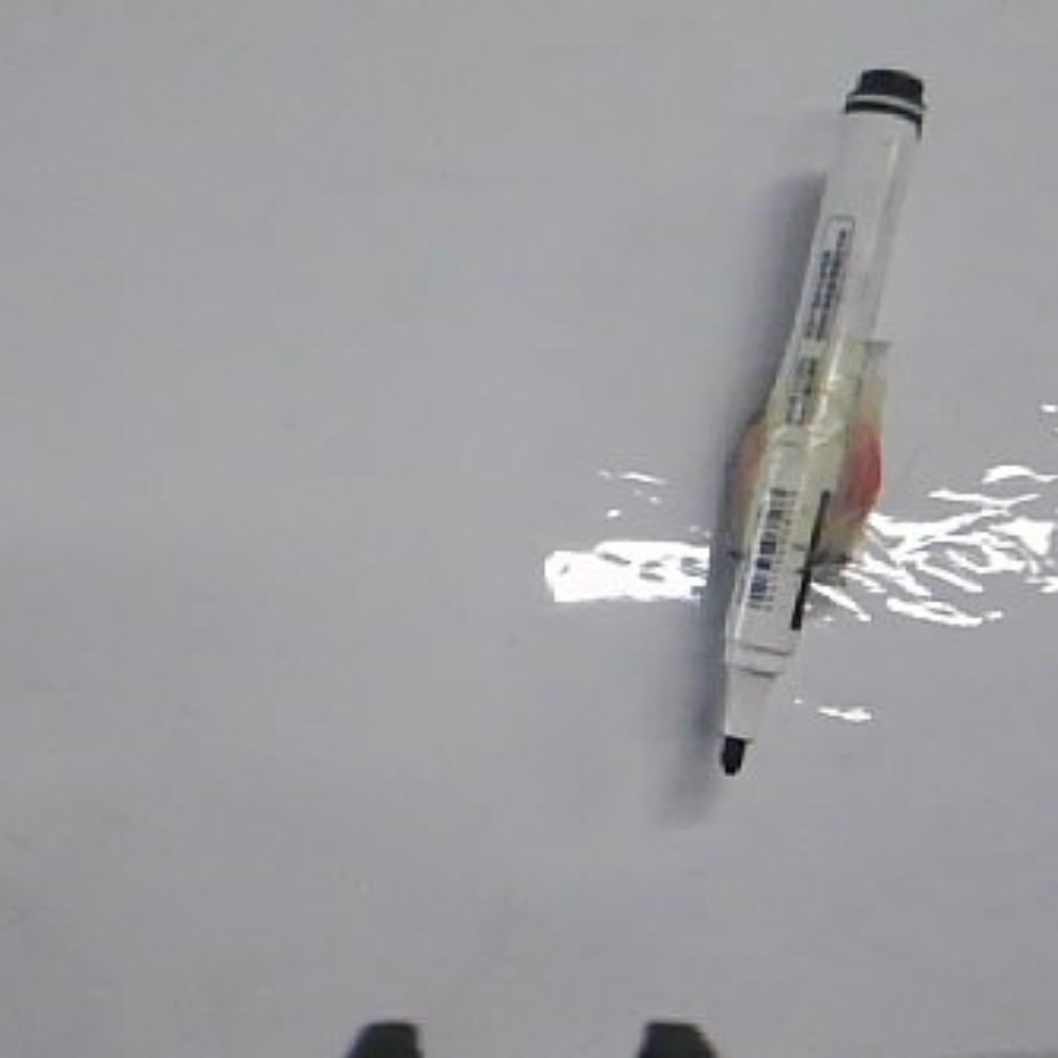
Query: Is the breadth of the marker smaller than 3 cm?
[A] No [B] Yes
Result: [B] Yes
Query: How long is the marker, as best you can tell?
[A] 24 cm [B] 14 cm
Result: [B] 14 cm
